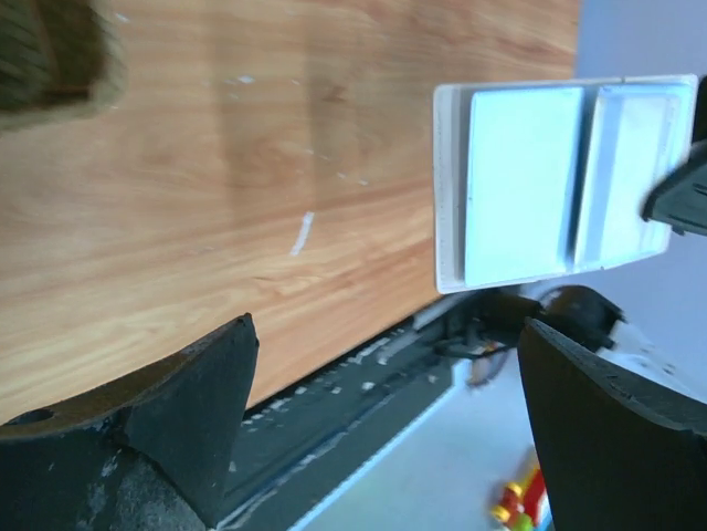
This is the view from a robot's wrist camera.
| camera depth of the surface at (141, 500) | 8.2 centimetres |
| range delta the surface at (323, 40) minus the surface at (619, 127) | 8.6 centimetres |
| measured distance the surface at (2, 264) to the surface at (10, 261) | 0.3 centimetres |
